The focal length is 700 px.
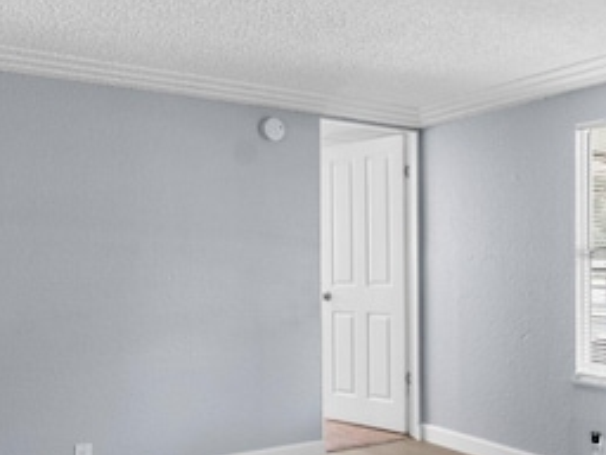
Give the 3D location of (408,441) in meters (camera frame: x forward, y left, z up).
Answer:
(5.05, -0.78, -1.59)

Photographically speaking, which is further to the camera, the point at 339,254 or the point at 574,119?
the point at 339,254

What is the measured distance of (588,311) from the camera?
13.3ft

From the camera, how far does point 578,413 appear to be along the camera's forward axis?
3975mm

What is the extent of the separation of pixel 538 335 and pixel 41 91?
323 cm

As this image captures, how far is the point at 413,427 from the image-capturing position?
16.8ft

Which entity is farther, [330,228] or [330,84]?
[330,228]

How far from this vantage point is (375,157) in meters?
5.48

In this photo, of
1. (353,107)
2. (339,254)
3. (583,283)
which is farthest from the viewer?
(339,254)

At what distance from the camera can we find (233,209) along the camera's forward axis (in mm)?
4463

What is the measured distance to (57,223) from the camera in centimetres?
392

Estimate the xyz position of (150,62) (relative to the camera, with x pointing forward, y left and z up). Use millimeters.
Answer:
(3872, 823, 880)

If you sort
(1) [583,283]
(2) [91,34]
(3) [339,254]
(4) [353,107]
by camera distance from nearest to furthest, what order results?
(2) [91,34]
(1) [583,283]
(4) [353,107]
(3) [339,254]

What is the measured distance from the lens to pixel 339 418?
573 centimetres

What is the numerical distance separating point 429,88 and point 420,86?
87mm

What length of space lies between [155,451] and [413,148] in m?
2.81

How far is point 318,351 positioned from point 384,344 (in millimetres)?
833

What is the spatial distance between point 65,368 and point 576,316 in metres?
2.95

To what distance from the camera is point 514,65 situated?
3880 millimetres

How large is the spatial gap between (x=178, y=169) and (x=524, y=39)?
2.10 meters

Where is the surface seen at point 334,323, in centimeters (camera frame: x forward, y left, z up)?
(576, -27, -81)

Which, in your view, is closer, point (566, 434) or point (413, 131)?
point (566, 434)

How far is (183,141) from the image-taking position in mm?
4326
